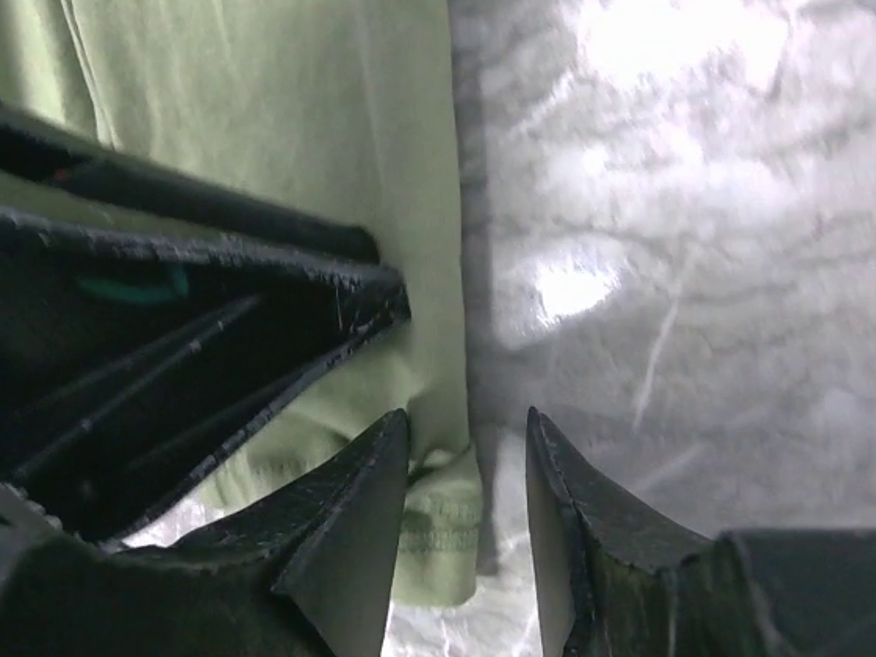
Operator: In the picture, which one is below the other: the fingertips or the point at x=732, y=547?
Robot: The point at x=732, y=547.
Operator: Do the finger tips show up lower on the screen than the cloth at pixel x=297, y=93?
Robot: Yes.
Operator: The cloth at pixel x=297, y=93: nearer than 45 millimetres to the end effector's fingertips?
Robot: No.
